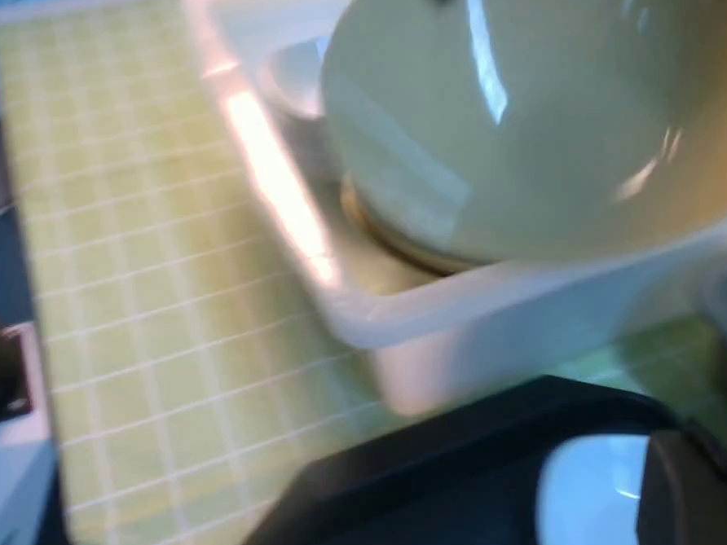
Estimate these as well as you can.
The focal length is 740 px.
[request] How far off is the spot at pixel 436,59 from whoever took this picture? In inches, please.
[reply] 16.3 in
[request] Depth check: is the spot at pixel 460,318 in front of the spot at pixel 356,258 from the camera's point of view? Answer yes or no.
[reply] yes
[request] From this vantage point, how far off is the spot at pixel 216,98? In inches, please.
[reply] 21.3 in
[request] Let me know the depth of the spot at pixel 337,305. In inches, please.
[reply] 15.3 in
